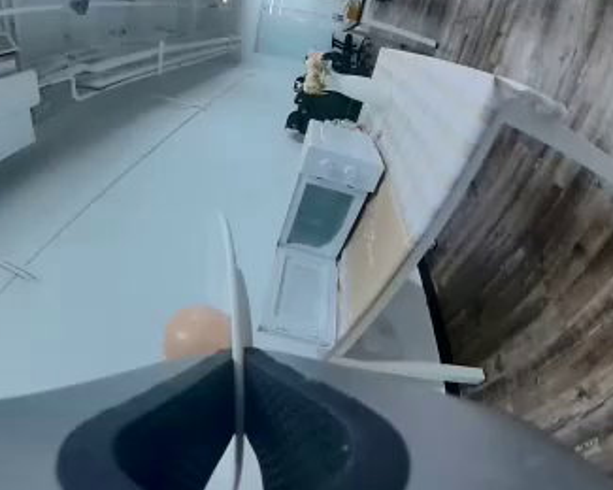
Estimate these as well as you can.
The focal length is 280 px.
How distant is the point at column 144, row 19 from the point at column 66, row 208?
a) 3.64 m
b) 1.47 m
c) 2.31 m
a

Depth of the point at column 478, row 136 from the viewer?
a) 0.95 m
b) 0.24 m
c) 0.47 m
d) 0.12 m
c

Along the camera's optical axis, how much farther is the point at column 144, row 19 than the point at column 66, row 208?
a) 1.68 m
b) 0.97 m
a

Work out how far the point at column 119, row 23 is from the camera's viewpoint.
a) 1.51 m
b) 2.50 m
b

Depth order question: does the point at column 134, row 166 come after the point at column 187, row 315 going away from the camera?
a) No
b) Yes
b

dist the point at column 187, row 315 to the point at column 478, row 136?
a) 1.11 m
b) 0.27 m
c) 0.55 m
c

